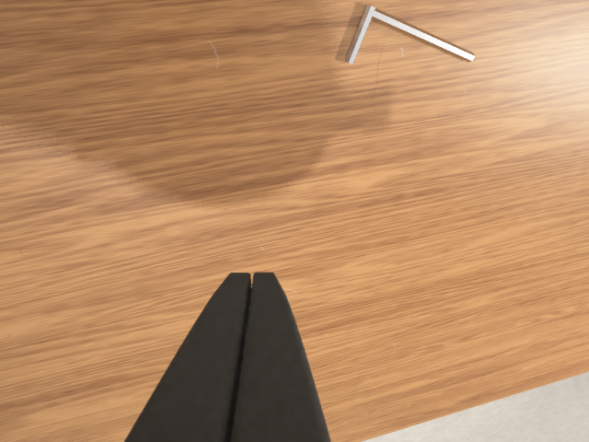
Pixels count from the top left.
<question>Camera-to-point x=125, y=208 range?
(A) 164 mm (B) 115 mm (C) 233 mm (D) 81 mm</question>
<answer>(A)</answer>
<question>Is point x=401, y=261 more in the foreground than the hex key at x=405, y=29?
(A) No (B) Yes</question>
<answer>(A)</answer>
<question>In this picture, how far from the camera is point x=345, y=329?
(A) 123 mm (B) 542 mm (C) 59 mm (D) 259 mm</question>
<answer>(D)</answer>
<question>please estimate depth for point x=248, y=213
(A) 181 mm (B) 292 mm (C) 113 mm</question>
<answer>(A)</answer>
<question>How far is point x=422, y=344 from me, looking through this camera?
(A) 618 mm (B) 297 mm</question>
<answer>(B)</answer>
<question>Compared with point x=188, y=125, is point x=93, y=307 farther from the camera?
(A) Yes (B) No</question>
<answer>(A)</answer>
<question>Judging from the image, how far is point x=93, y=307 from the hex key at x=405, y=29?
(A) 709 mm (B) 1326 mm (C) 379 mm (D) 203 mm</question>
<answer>(D)</answer>
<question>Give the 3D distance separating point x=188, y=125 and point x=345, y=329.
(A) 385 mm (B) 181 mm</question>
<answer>(B)</answer>
